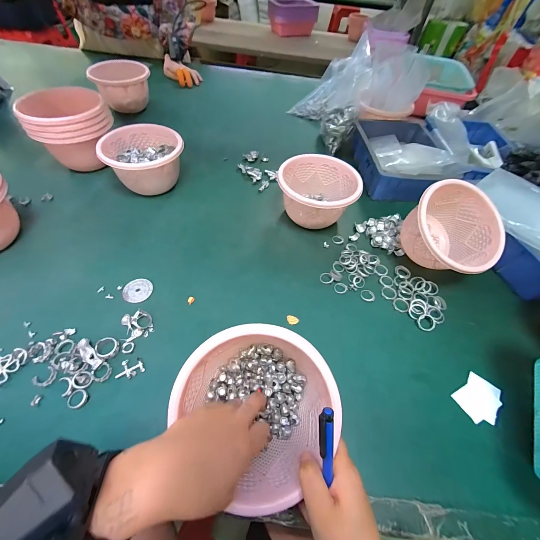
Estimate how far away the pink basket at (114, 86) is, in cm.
71.1
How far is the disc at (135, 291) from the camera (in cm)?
40.1
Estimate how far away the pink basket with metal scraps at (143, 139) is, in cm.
53.0
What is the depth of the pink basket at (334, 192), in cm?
49.7
